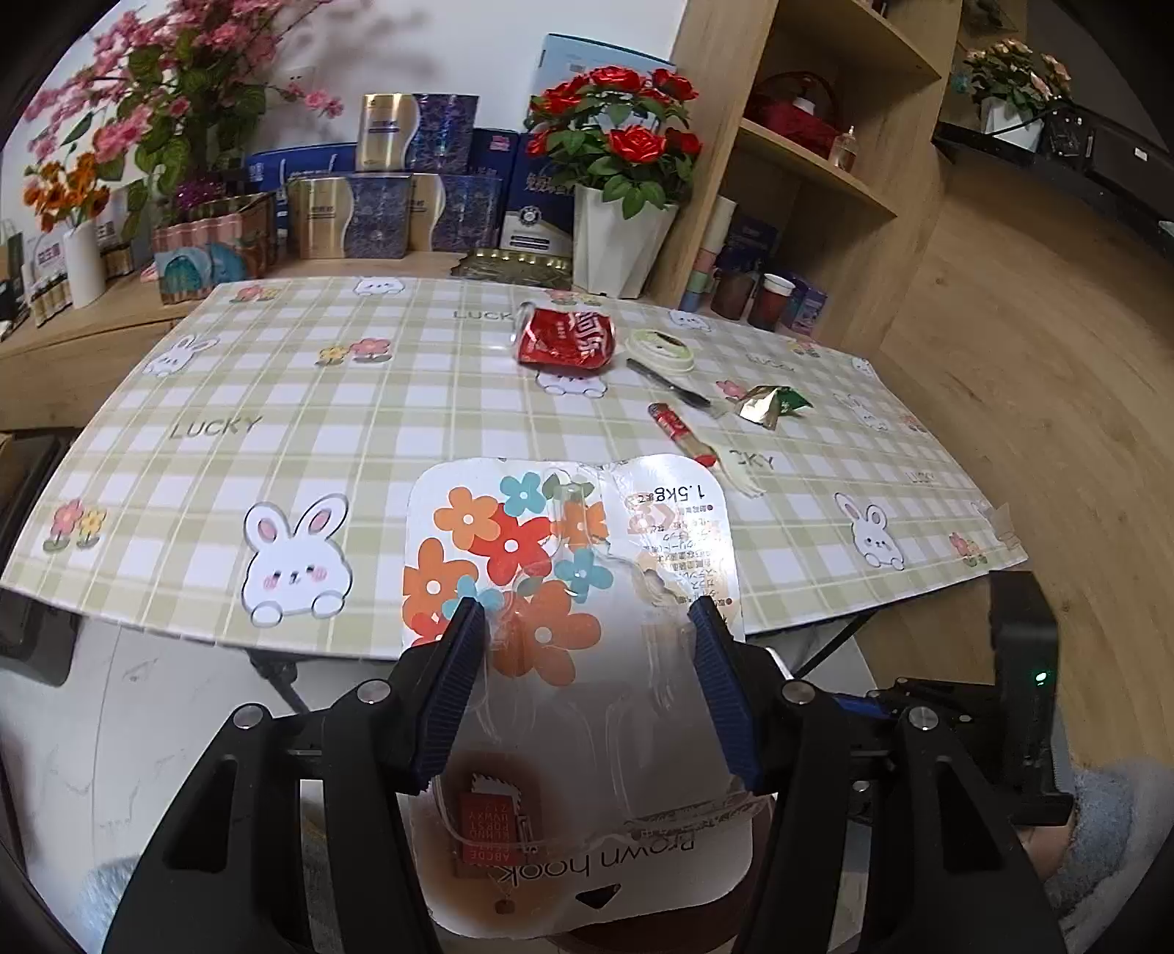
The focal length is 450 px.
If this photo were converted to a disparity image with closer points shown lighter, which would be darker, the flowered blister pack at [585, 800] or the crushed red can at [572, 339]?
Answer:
The crushed red can
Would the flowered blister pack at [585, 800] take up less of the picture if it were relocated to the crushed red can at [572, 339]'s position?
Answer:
Yes
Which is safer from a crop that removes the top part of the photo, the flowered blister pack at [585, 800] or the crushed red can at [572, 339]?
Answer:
The flowered blister pack
